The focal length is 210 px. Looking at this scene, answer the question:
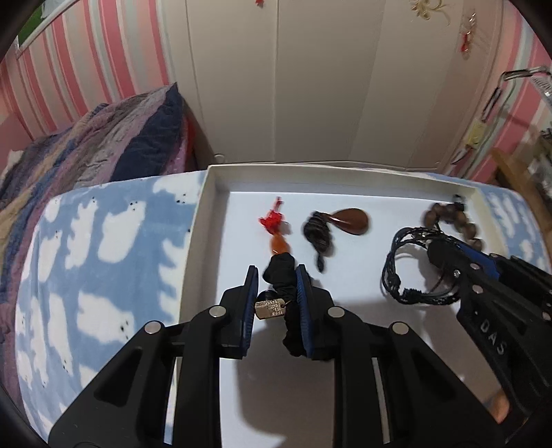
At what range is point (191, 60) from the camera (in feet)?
1.920

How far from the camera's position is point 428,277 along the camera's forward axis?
0.511 feet

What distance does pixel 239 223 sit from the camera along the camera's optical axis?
0.180m

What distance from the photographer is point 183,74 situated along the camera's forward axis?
62.7 centimetres

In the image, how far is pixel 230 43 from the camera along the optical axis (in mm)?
554

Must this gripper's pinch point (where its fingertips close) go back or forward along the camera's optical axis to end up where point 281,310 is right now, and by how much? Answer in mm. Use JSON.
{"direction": "back", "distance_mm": 35}

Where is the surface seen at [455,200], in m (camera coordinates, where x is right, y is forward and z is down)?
(0.214, 0.185, -0.024)

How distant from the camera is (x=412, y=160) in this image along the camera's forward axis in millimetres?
1042

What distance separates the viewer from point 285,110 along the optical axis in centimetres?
82.0

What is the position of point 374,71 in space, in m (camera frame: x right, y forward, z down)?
(0.409, 0.653, -0.614)

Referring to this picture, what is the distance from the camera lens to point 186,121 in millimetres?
748

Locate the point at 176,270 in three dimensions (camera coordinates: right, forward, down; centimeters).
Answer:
(-7.9, 15.4, 4.0)

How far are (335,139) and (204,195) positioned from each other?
947 mm

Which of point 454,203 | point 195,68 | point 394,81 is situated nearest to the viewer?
point 454,203

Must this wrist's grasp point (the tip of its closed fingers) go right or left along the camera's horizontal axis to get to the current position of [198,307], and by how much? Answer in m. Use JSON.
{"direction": "left", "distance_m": 0.052}

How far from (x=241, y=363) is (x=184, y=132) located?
804 millimetres

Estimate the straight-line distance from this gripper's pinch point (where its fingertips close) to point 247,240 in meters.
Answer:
0.051

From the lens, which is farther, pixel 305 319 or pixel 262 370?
pixel 262 370

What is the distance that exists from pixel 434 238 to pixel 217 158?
1.015m

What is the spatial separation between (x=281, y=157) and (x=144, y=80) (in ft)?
3.764

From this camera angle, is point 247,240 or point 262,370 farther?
point 247,240

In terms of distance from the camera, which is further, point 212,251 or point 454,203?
point 454,203

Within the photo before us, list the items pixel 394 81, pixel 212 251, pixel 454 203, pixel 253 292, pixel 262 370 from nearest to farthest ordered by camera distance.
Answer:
pixel 253 292 < pixel 262 370 < pixel 212 251 < pixel 454 203 < pixel 394 81

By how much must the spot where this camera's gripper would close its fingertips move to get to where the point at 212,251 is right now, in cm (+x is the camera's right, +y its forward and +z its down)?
(-4.9, 3.1, -1.0)

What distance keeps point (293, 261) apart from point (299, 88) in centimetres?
83.1

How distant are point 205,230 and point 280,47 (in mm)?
767

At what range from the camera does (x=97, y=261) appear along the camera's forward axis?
0.148 metres
